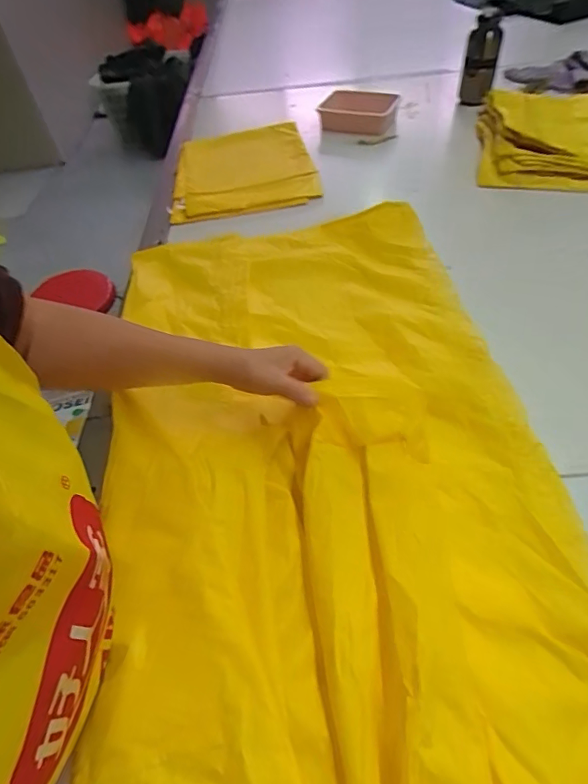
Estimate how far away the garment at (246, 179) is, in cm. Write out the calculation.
Opposite edges: (172, 197), (318, 171)
True size ~ 31.1 cm
Size in pixels = sqrt((318 - 172)**2 + (197 - 171)**2) = 148 px
Focal length ~ 450 px
Distance = focal length * true size / size in pixels = 450 * 31.1 / 148 = 94.6 cm
